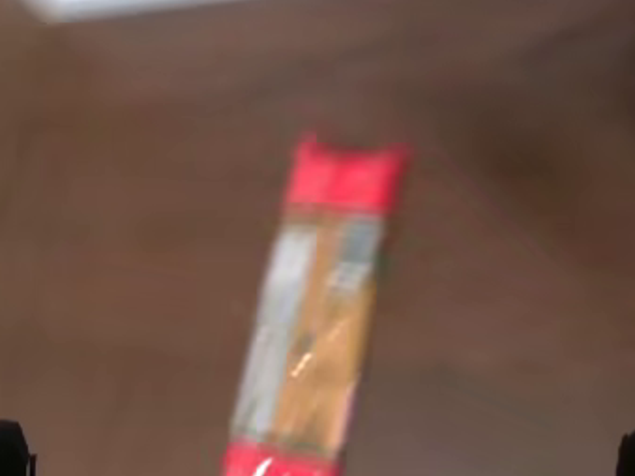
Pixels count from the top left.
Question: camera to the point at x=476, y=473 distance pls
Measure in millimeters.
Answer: 420 mm

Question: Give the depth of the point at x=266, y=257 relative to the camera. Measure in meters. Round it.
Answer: 0.52 m

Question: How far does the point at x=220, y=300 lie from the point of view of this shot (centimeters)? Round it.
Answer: 52 cm

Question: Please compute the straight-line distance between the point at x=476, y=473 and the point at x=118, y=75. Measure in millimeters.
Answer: 512 mm

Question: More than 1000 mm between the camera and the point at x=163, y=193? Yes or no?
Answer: no

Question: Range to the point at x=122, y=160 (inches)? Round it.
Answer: 24 in

